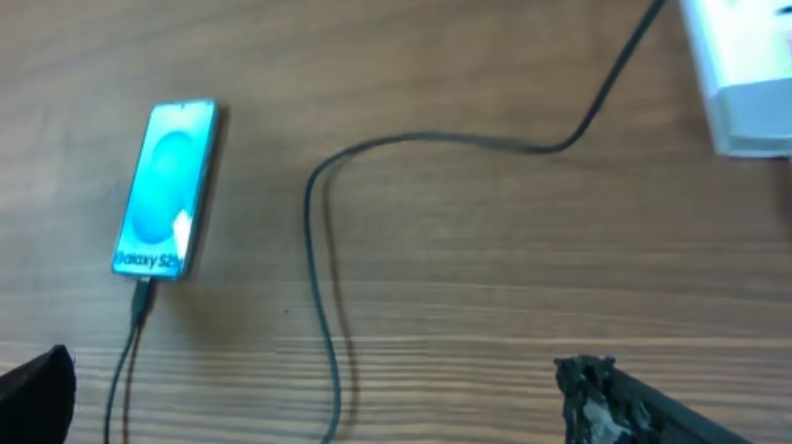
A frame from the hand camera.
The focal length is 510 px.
the socket @ (759, 52) left-right relation to gripper = Right.
the charger @ (314, 273) depth = 33.0 cm.
the socket @ (759, 52) vertical displacement from gripper boresight, wrist camera = 2.9 cm up.
the phone @ (164, 191) lateral offset from jaws = 12.4 cm to the left.
end effector to the phone @ (164, 191) axial = 29.1 cm.
left/right shift for the charger @ (314, 273) = 0.6 cm to the left.
